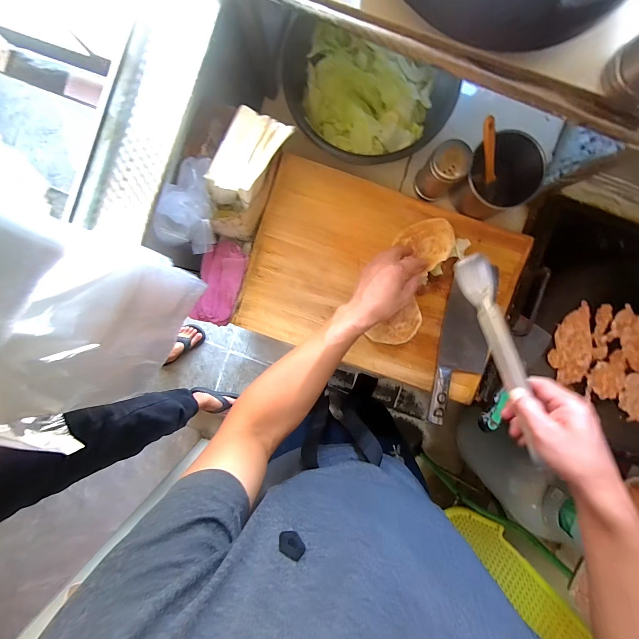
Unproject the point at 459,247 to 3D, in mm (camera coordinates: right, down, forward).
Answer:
(228, -117, 495)

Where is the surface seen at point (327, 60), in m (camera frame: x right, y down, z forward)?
(0.015, -0.444, 0.521)

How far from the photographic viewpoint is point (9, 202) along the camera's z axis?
148 mm

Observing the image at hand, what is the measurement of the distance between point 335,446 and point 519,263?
49.1cm

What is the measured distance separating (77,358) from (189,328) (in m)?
1.20

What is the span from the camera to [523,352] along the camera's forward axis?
22.88 inches

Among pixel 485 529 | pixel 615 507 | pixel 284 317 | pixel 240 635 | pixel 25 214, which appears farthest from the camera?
pixel 485 529

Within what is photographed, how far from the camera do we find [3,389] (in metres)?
0.23

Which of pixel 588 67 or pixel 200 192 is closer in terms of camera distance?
pixel 588 67

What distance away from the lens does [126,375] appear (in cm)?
35.0

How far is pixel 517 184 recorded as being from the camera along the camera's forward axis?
0.57 meters

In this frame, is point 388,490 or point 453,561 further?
point 388,490

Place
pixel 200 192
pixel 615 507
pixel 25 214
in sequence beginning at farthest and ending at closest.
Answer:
pixel 200 192 > pixel 615 507 > pixel 25 214

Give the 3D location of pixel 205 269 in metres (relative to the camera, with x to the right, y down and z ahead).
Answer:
(-0.222, -0.096, 0.588)

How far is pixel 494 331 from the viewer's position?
1.350ft

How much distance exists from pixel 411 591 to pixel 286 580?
0.337ft

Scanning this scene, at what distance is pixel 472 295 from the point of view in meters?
0.43

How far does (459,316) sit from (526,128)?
0.39 meters

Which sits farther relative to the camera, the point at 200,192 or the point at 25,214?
the point at 200,192

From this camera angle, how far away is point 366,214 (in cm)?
57.5

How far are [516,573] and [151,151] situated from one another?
1.56 meters

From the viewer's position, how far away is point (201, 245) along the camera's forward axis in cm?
49.9

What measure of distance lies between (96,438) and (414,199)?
871 millimetres
